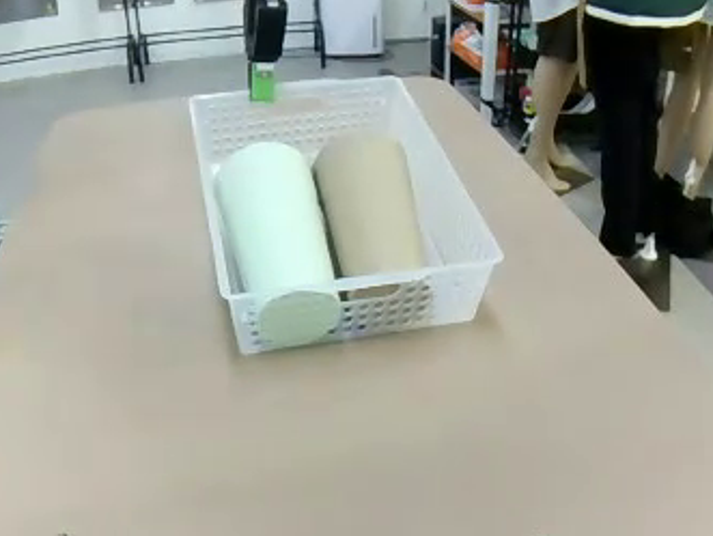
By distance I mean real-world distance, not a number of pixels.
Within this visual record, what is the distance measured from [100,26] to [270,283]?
374.1 cm

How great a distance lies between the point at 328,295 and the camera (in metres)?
0.555

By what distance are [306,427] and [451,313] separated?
0.521ft

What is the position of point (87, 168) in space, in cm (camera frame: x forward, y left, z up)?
(90.8, 32.5, 12.4)

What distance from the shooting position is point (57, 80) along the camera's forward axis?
3904 millimetres

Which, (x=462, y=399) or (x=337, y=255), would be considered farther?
(x=337, y=255)

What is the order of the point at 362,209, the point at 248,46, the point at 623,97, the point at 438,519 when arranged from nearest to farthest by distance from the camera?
1. the point at 438,519
2. the point at 362,209
3. the point at 248,46
4. the point at 623,97

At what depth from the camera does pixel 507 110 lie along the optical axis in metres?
3.273

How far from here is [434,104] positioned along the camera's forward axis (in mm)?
1062

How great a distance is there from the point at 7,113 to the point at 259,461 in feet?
11.670

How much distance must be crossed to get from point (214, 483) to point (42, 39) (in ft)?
12.969

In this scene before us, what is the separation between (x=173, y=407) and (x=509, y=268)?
0.326 metres

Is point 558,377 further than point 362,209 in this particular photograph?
No

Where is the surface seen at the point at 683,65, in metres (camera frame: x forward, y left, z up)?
(2.175, -0.989, 0.621)

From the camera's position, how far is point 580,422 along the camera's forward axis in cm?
52.3

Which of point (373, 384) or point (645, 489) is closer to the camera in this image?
point (645, 489)

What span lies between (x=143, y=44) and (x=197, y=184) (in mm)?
3275

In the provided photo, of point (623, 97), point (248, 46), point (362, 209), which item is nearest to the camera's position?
point (362, 209)

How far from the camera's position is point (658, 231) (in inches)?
92.24

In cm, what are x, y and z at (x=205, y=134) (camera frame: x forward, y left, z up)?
(72.9, 14.2, 12.8)

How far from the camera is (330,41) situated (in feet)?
12.951

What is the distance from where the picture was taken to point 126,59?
12.976 feet

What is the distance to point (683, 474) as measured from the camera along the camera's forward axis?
47.6 cm
